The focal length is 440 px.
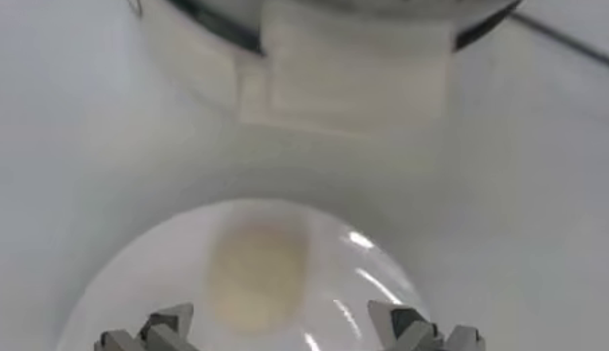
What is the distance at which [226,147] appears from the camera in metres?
0.372

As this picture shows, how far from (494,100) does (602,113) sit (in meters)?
0.116

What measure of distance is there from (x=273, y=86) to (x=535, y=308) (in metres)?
0.360

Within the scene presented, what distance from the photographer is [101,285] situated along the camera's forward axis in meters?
0.316

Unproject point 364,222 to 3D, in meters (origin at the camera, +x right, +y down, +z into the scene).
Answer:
(0.052, 0.042, 0.392)

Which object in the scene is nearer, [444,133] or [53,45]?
[53,45]

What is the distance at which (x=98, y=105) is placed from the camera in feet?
1.158

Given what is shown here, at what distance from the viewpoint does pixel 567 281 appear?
16.96 inches

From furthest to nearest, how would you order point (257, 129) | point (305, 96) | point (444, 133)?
point (444, 133)
point (257, 129)
point (305, 96)

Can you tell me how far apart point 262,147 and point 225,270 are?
0.356 feet

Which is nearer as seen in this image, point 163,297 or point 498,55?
point 163,297

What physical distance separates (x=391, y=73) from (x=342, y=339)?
252mm

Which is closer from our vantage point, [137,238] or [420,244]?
[137,238]

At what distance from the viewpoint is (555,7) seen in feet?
1.519

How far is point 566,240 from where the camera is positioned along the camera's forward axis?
0.435 meters

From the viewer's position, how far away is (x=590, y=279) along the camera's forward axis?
437 mm

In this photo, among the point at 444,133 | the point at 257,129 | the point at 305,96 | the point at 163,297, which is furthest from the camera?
the point at 444,133

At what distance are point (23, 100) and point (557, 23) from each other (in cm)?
49.0

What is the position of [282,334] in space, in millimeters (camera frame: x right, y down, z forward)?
(-18, 132, 361)

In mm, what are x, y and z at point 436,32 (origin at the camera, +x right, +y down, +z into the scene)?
(55, -60, 198)

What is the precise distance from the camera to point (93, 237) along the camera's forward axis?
0.338 meters

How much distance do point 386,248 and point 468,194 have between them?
3.65 inches

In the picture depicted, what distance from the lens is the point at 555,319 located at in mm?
423
